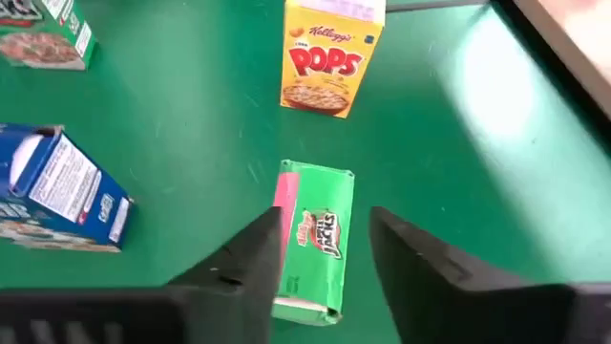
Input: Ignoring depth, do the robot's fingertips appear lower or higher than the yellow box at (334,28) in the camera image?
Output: lower
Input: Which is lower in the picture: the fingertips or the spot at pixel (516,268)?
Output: the spot at pixel (516,268)
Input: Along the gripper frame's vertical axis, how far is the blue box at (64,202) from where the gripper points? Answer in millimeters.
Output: 21 mm down
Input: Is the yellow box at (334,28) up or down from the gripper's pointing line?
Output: up
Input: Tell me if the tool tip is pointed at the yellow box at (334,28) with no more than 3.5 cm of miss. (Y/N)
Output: N
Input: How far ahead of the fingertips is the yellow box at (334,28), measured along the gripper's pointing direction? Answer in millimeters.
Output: 159 mm
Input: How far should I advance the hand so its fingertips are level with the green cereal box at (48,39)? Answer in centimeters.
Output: 21 cm
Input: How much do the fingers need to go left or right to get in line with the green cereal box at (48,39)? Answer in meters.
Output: 0.25 m left
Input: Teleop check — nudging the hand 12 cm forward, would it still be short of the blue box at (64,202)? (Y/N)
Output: N
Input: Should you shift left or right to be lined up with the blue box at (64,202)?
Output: left
